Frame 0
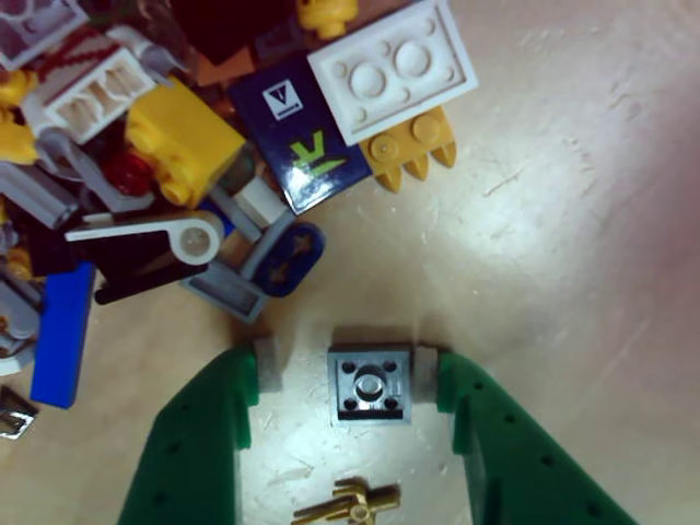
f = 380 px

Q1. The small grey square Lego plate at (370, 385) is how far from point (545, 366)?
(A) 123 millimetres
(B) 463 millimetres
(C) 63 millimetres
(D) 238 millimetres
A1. C

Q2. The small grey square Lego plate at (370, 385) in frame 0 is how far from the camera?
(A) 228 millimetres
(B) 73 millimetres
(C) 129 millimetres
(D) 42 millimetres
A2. C

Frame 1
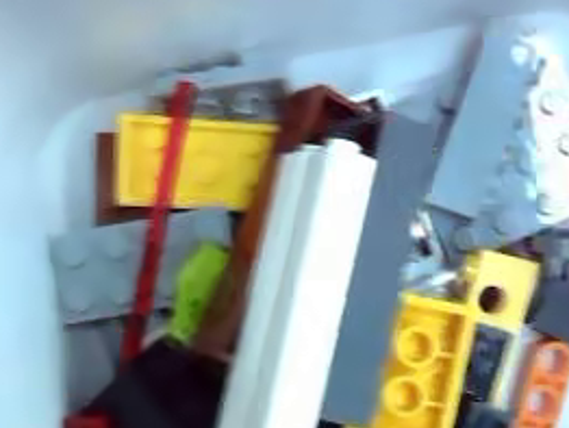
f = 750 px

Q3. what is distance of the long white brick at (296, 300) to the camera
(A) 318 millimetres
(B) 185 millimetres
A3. B

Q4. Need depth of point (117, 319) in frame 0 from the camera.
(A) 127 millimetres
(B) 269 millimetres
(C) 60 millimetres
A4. A

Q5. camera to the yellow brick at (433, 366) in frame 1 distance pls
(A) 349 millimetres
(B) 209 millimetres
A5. B

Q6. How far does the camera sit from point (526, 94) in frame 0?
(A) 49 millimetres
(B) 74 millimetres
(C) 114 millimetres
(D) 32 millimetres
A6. C

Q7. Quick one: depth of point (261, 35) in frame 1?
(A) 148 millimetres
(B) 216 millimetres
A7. B

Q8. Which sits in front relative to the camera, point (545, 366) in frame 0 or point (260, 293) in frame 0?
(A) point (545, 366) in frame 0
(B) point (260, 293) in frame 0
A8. B

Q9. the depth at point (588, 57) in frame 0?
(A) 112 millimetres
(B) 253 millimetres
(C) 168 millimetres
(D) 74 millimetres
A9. A

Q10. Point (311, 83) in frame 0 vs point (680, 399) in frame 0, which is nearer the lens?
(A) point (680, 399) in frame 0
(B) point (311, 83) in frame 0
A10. B

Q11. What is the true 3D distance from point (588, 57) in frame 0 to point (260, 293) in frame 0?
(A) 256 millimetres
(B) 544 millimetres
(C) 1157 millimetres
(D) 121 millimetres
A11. D

